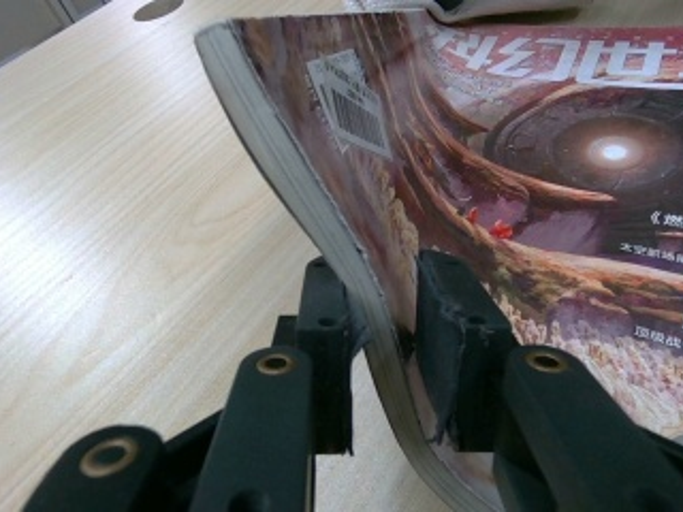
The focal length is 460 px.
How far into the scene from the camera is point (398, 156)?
18.2cm

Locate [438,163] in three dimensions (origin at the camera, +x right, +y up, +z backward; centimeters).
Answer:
(4.2, 4.0, -20.0)

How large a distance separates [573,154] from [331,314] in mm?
161

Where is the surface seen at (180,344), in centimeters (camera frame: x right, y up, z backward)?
(-6.4, -3.5, -18.5)

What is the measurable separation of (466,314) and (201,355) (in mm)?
128

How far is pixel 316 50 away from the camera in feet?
0.411

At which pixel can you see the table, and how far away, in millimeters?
(54, 237), 246 millimeters

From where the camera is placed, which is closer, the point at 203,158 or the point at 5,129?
the point at 203,158

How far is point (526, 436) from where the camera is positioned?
65mm

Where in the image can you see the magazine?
(579, 193)

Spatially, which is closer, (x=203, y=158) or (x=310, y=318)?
(x=310, y=318)

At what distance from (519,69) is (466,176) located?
9.2 centimetres

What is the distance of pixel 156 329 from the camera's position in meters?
0.192

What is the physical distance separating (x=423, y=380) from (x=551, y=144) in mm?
153

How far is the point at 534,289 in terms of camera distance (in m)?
0.161

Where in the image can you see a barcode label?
(353, 101)

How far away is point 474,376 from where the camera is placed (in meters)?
0.077

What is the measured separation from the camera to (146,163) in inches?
10.75

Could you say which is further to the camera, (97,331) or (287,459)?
(97,331)

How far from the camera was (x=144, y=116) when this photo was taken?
0.309 metres
